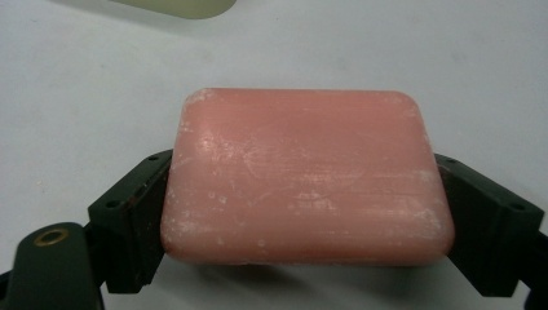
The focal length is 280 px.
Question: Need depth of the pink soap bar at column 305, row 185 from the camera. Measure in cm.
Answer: About 6.8 cm

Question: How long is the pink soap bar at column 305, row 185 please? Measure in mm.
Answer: About 69 mm

